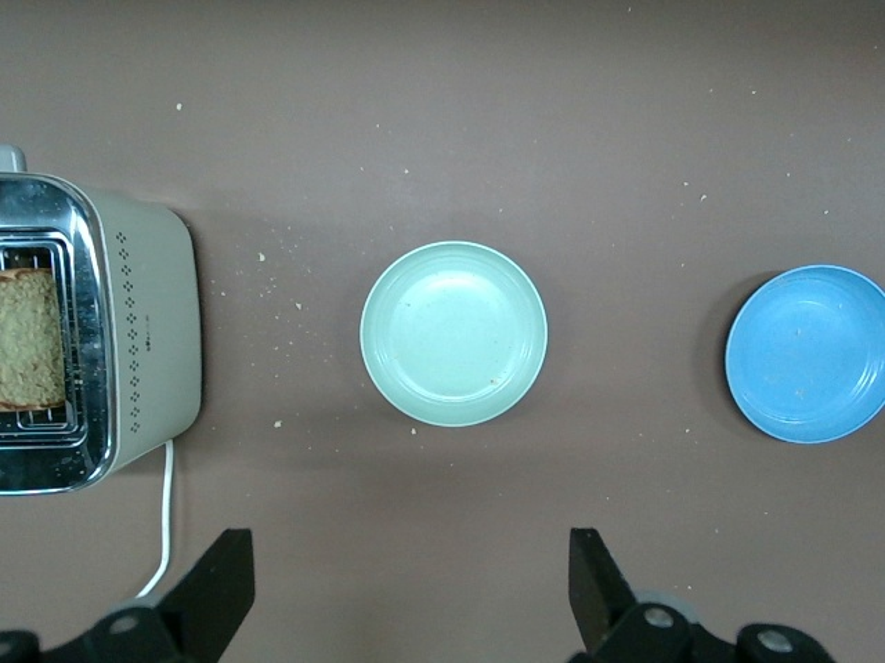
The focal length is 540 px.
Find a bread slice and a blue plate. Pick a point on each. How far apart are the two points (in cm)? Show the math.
Bread slice: pixel (32, 358), depth ≈ 39.8 cm
Blue plate: pixel (806, 339), depth ≈ 59.0 cm
Gap across the image ≈ 71.0 cm
Depth gap = 59.0 - 39.8 = 19.2 cm
Total distance = √(gap across the image² + depth gap²) = √(71.0² + 19.2²) = 73.6 cm
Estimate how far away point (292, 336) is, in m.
0.587
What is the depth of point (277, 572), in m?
0.614
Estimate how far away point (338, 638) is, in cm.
62.4
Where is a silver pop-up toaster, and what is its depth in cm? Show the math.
Location: (118, 254)
Opposite edges: (100, 191), (100, 478)
Span in pixels = 478 - 191 = 287 px
Physical span ≈ 23.0 cm
Distance = focal length · physical span / span in pixels = 540 · 23.0 / 287 = 43.3 cm
